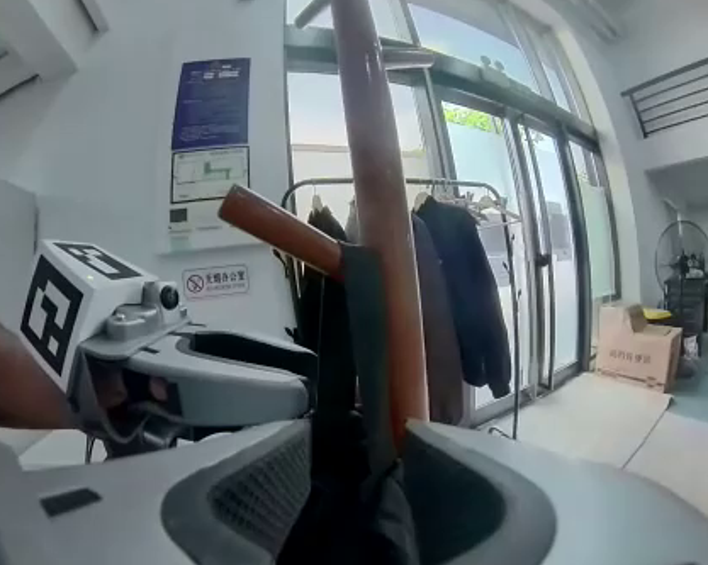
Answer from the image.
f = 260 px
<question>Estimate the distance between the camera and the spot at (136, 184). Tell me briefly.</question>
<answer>Looks like 0.78 m.</answer>
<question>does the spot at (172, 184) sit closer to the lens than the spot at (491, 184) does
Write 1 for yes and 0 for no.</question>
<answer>1</answer>
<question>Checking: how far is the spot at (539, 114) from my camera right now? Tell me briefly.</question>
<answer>Maybe 1.85 m.</answer>
